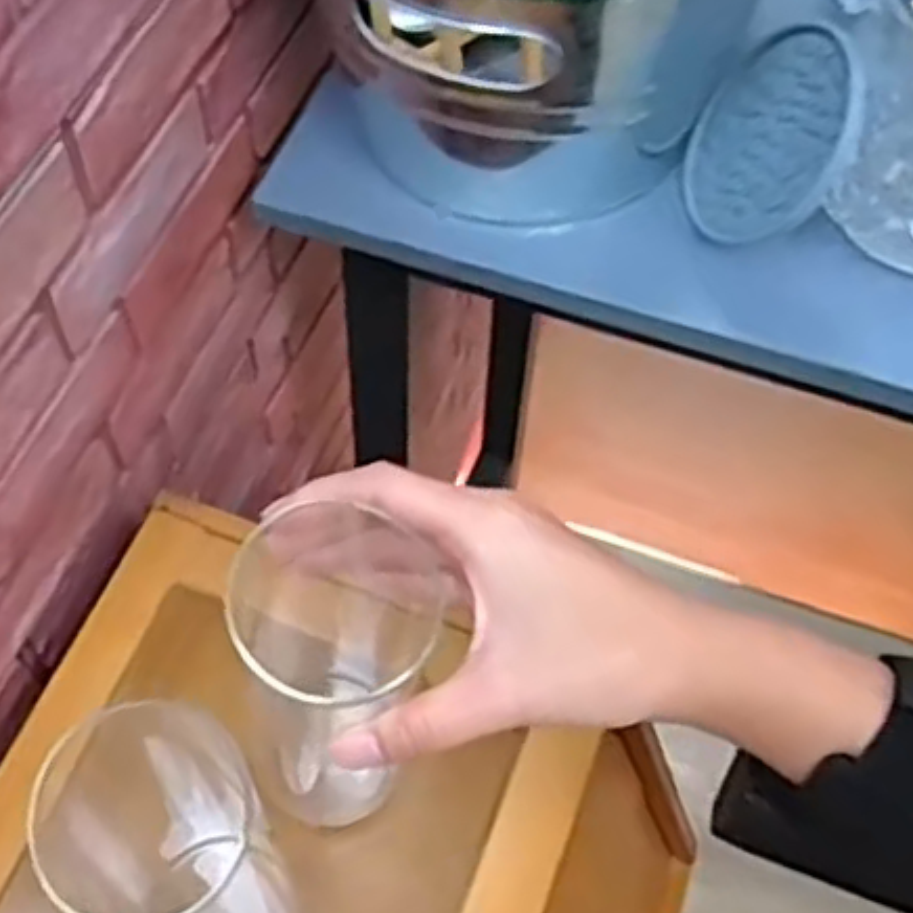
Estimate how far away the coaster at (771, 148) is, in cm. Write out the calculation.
Opposite edges: (836, 26), (710, 243)
Physical size ≈ 10.8 cm
Apparent size = sqrt((836 - 710)^2 + (243 - 26)^2) = 251 px
Focal length ≈ 1200 px
Distance = focal length * physical size / apparent size = 1200 * 10.8 / 251 = 51.6 cm
